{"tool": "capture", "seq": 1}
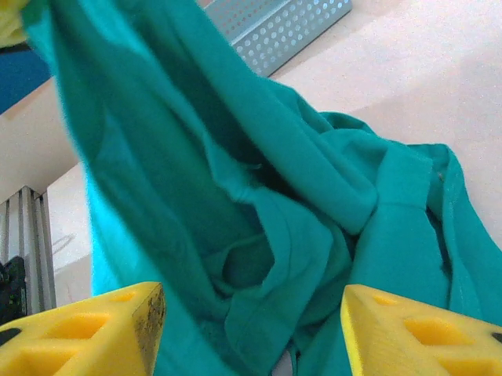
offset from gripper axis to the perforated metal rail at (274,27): 3.2cm right / 8.0cm up
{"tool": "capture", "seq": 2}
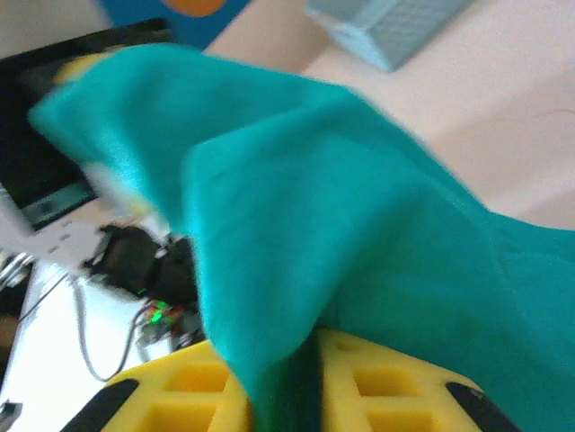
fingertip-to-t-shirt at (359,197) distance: 4.2cm
